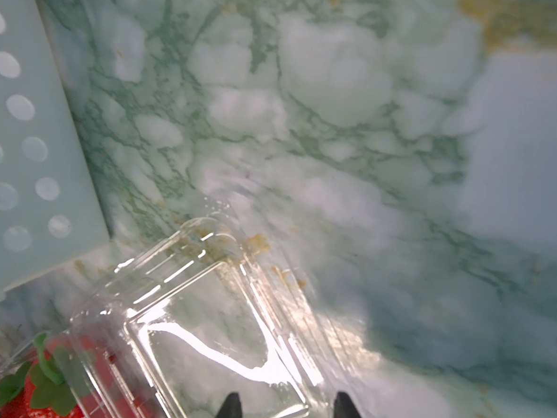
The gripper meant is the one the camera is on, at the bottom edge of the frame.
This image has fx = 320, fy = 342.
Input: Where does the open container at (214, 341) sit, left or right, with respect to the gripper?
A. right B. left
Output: B.
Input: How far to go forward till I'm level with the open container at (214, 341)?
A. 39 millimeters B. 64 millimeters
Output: A.
